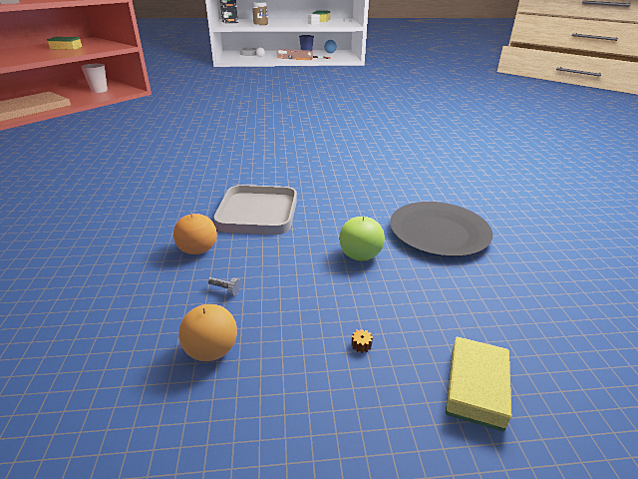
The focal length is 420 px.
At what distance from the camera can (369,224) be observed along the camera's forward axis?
2.436 feet

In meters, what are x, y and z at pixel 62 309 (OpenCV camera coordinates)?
(-0.403, 0.110, 0.664)

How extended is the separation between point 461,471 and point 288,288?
1.198ft

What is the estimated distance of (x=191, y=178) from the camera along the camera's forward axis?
105.0 centimetres

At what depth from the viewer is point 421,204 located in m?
0.92

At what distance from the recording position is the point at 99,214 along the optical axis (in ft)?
2.97

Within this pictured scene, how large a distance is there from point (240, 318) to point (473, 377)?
0.34 meters

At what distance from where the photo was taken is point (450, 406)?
20.03 inches

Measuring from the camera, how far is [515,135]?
132.2 centimetres

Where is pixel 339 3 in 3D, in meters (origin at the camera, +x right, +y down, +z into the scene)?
(0.107, -1.239, 2.221)

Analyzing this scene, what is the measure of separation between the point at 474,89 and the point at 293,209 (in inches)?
48.95

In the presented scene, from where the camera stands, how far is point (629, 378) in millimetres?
568

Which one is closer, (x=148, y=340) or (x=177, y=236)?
(x=148, y=340)

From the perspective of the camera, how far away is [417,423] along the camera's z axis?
1.674ft

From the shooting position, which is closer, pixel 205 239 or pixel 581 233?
pixel 205 239

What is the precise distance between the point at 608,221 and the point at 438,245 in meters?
0.40

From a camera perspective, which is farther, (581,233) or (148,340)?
(581,233)
